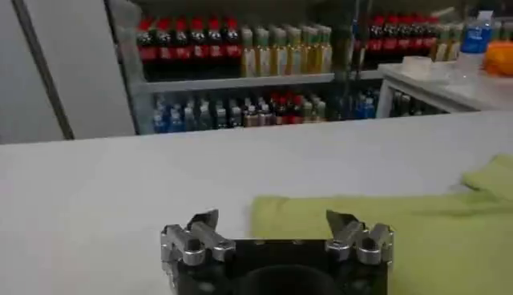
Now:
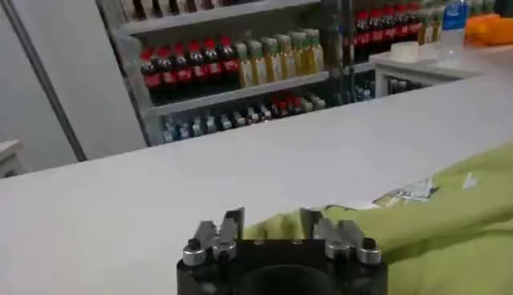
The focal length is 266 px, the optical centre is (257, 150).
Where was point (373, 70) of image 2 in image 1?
[379, 80]
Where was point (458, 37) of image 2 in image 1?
[476, 62]
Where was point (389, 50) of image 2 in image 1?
[400, 62]
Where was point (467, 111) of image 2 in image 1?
[480, 152]
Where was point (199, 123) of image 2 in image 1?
[192, 107]
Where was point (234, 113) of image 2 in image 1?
[230, 100]
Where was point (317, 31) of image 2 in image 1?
[329, 29]
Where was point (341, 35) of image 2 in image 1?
[354, 37]
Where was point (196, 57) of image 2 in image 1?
[198, 36]
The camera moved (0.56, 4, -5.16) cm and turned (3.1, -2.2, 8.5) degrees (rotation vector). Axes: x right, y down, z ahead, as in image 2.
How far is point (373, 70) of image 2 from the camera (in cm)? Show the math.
Match in image 1: (379, 80)
Lens distortion: small
Corrected for the turn = (379, 80) rotated by (-3.1, 2.2, -8.5) degrees = (379, 76)
Shift in x = 379 - 373 = 6 px, too small to triangulate
Depth: about 142.9 cm
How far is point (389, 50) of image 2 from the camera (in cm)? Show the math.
Match in image 1: (400, 62)
Lens distortion: small
Corrected for the turn = (400, 62) rotated by (-3.1, 2.2, -8.5) degrees = (397, 55)
Shift in x = 397 - 389 = 8 px, too small to triangulate
Depth: about 136.2 cm
